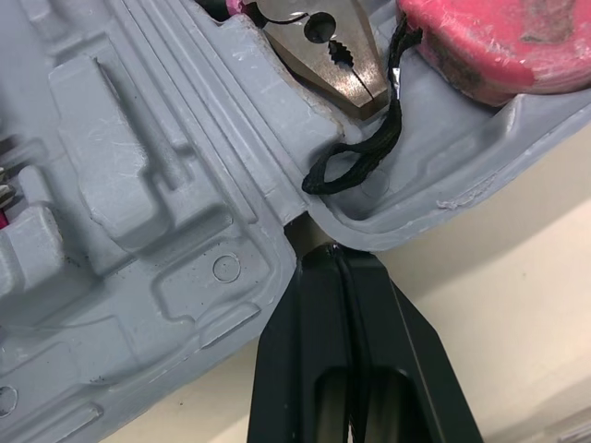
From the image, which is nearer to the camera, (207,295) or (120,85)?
(207,295)

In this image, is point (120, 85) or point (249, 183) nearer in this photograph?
point (249, 183)

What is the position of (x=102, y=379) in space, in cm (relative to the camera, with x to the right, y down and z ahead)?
(-5.2, 4.1, 9.4)

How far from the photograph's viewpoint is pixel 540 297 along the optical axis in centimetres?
9.4

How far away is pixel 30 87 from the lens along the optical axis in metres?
0.12

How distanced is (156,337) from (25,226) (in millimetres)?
46

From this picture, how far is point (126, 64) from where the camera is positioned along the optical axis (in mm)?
113

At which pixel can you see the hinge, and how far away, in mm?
(284,200), 92 mm

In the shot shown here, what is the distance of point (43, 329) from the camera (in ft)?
0.32

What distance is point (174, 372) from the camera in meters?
0.08

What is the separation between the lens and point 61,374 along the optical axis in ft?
0.31

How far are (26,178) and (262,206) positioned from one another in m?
0.08

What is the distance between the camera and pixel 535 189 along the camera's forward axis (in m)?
0.10

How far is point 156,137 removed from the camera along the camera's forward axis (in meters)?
0.11

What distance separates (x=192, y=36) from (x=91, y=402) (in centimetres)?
10.4

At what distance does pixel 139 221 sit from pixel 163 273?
0.050 feet

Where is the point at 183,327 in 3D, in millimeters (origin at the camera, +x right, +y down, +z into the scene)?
(-31, 27, 94)
